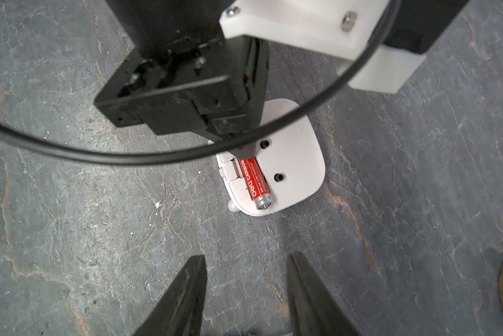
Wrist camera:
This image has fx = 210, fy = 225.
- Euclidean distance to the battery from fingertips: 98 mm
